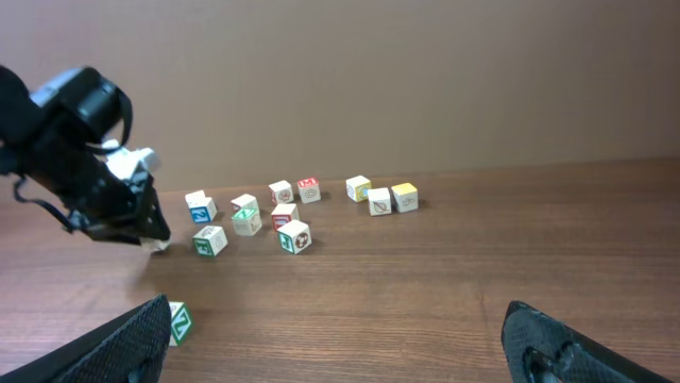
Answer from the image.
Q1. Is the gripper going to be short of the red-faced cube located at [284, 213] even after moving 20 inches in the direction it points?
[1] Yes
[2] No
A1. [2] No

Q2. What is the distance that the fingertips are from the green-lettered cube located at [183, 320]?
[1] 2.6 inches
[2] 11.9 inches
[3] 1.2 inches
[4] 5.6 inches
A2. [2] 11.9 inches

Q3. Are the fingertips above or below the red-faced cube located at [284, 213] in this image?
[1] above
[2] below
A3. [2] below

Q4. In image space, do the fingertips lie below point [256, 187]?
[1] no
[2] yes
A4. [2] yes

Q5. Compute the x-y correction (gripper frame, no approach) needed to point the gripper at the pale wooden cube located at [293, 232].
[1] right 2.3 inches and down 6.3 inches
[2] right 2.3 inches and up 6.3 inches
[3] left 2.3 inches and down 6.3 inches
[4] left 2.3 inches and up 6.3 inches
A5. [3] left 2.3 inches and down 6.3 inches

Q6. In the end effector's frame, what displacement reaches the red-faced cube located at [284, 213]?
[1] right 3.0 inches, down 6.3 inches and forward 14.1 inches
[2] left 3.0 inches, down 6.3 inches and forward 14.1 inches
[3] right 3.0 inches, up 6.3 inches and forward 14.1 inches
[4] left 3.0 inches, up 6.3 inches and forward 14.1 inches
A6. [2] left 3.0 inches, down 6.3 inches and forward 14.1 inches

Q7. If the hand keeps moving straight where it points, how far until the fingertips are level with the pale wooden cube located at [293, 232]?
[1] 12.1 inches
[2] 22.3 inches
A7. [1] 12.1 inches

